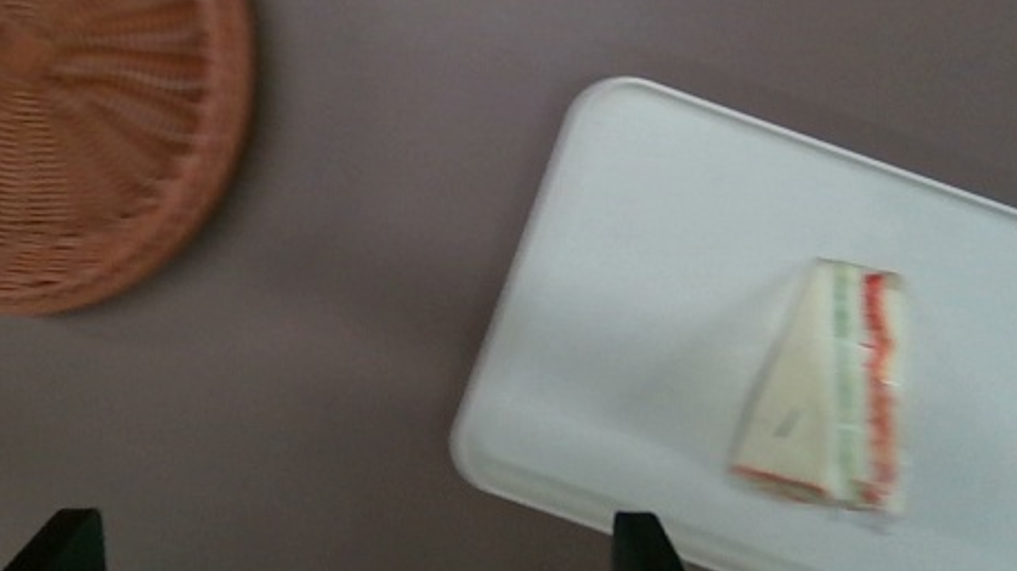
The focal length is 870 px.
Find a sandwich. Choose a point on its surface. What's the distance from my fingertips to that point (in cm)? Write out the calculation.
Where the fingertips would meet: at (365, 520), depth ≈ 16.3 cm
Sandwich: at (826, 389), depth ≈ 51.0 cm
Ahead = object depth - fingertip depth = 51.0 - 16.3 = 34.7 cm
Right of the fingertips ≈ 24.7 cm
Down from the fingertips ≈ 3.4 cm
Distance = √(ahead² + right² + down²) = √(34.7² + 24.7² + 3.4²) = 42.7 cm
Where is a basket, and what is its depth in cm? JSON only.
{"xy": [3, 30], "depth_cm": 51.4}
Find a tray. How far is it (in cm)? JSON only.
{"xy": [645, 279], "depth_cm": 51.3}
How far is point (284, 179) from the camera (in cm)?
52.4
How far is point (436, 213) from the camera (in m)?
0.520
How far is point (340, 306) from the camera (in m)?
0.534
